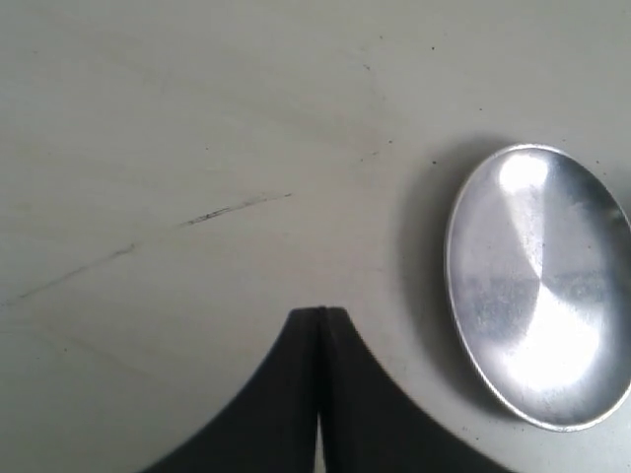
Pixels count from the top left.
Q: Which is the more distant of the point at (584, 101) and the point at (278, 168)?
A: The point at (584, 101) is the more distant one.
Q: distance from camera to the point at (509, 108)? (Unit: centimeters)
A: Close to 38.0 centimetres.
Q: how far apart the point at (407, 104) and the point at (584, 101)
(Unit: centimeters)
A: About 19.0 centimetres apart.
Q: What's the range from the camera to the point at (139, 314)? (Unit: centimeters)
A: 23.7 centimetres from the camera.
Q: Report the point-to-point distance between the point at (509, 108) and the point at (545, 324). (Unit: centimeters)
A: About 16.4 centimetres, straight-line.
